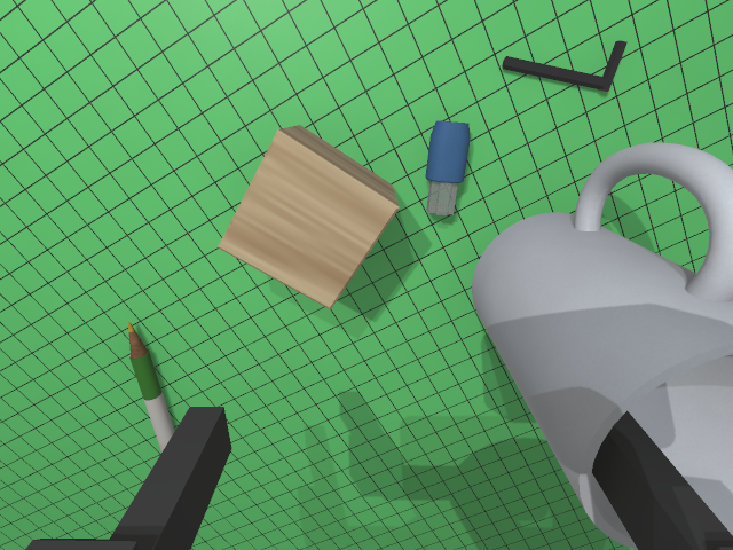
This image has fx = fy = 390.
camera depth of the pen at (150, 389) ... 22.2 centimeters
depth of the spot at (91, 205) ... 19.1 centimeters
the hex key at (567, 73) minus the block at (309, 215) depth ... 2.3 centimeters
Euclidean distance the spot at (542, 50) to the mug at (621, 330) ... 12.5 centimeters
closer to camera (the plug at (446, 165) vs the mug at (621, 330)) ... the mug
closest to lens, the spot at (89, 455) or the spot at (166, 170) ... the spot at (166, 170)
